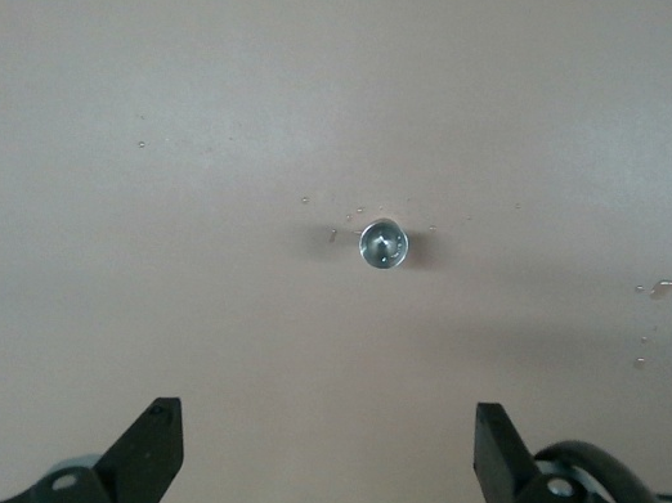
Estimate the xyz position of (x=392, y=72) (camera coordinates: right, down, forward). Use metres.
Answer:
(0.067, -0.213, 0.585)

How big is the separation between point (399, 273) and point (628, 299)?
0.921 ft

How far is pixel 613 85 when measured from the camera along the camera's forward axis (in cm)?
56.0

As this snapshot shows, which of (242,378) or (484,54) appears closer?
(484,54)

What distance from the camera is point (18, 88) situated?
63.4cm

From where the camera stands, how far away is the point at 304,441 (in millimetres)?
653

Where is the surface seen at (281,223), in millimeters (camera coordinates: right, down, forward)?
(-67, -35, 621)

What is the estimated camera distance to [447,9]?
1.868 feet

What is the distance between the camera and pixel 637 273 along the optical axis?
58.4 centimetres

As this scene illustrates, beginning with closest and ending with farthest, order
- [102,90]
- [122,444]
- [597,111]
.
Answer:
[122,444] → [597,111] → [102,90]

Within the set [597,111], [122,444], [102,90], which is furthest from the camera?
[102,90]

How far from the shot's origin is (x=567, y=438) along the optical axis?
61.8cm

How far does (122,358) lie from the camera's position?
2.180ft

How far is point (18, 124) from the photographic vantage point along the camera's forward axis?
2.097ft

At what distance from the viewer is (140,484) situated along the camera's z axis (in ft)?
0.443

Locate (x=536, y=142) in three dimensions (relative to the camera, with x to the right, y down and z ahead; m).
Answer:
(0.238, -0.130, 0.577)

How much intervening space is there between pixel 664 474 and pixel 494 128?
48.4cm

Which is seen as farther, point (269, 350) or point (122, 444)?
point (269, 350)

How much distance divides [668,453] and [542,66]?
1.655 ft

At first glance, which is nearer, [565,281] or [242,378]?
[565,281]

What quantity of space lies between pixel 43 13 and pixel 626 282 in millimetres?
786

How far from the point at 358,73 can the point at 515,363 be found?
40.3 centimetres

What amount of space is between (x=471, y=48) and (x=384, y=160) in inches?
6.54
